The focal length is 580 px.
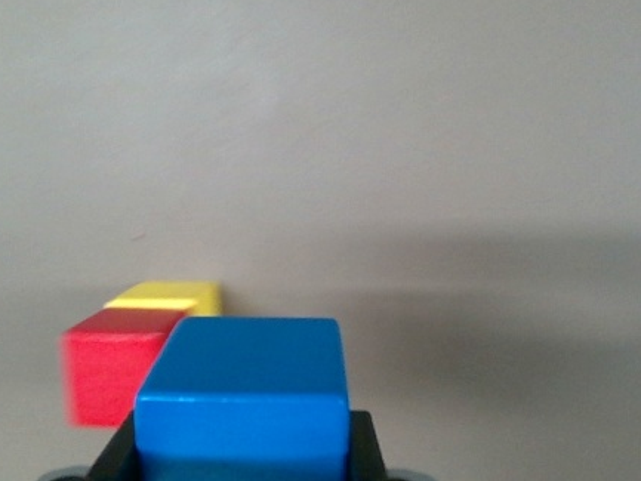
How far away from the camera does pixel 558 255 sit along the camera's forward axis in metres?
0.331

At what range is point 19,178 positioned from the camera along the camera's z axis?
35.0cm

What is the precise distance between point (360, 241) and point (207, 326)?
0.599 ft

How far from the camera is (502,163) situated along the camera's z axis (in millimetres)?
325

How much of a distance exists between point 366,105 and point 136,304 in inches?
6.65

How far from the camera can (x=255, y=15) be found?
0.323 meters

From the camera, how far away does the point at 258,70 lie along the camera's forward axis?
328 mm

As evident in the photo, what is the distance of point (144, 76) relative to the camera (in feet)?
1.095

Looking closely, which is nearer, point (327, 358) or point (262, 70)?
point (327, 358)

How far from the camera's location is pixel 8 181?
1.152 feet

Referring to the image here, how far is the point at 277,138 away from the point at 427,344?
151 mm

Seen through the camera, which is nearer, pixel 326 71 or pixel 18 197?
pixel 326 71

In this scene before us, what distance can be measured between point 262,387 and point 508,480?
0.916 ft

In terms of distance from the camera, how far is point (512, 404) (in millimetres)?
347

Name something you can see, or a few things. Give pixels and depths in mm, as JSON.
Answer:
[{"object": "blue block", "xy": [245, 463], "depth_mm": 131}]

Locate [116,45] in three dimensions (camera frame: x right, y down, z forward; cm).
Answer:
(-12.1, -11.6, 33.2)

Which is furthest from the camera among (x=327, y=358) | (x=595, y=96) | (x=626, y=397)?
(x=626, y=397)

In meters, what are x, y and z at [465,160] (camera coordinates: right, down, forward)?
(0.081, -0.045, 0.327)
